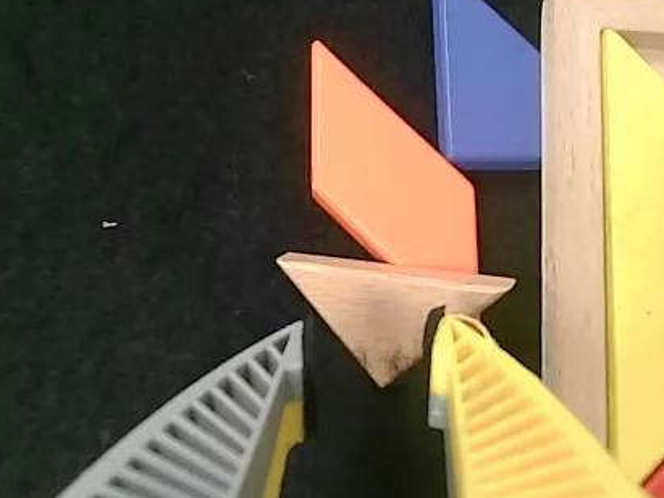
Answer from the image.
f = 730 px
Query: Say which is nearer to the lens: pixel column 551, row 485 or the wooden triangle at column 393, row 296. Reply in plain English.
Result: Out of pixel column 551, row 485 and the wooden triangle at column 393, row 296, closest to the camera is pixel column 551, row 485.
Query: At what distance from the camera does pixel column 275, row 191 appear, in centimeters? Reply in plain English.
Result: The distance between the lens and pixel column 275, row 191 is 16.3cm.
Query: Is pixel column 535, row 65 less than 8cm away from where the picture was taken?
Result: No
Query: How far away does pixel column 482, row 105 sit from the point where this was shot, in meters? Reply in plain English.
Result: Along the camera's viewing axis, pixel column 482, row 105 is 0.162m out.
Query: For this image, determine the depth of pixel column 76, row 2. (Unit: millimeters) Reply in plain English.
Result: Seen from the camera, pixel column 76, row 2 lies at a depth of 172mm.
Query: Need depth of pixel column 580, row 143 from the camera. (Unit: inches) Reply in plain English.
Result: In camera coordinates, pixel column 580, row 143 has a depth of 6.2in.
